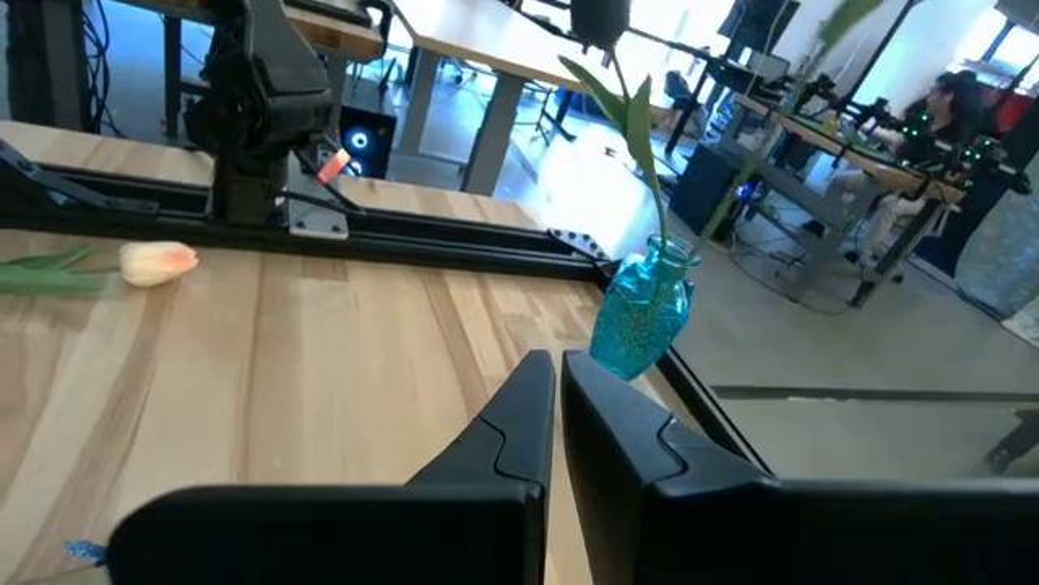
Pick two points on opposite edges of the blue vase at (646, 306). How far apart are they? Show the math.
Physical span ≈ 6.7 cm
Endpoints: (611, 284), (681, 328)
Span in pixels = √((681 − 611)² + (328 − 284)²) = 83 px
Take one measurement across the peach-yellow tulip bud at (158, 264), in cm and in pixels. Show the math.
Physical span ≈ 2.9 cm
Endpoints: (158, 242), (158, 283)
Span in pixels = 283 − 242 = 41 px
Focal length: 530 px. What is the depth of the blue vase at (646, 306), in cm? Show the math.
Distance from the camera = focal length × physical span / span in pixels = 530 × 6.7 / 83 = 42.8 cm
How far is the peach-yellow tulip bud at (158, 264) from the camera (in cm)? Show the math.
Distance from the camera = focal length × physical span / span in pixels = 530 × 2.9 / 41 = 37.5 cm
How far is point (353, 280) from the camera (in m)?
0.472
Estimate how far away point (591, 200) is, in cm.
325.8
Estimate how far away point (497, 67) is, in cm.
132.5
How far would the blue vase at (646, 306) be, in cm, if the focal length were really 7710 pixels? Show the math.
Distance from the camera = focal length × physical span / span in pixels = 7710 × 6.7 / 83 = 622.4 cm
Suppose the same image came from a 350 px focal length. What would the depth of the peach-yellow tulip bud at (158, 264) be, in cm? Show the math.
Distance from the camera = focal length × physical span / span in pixels = 350 × 2.9 / 41 = 24.8 cm
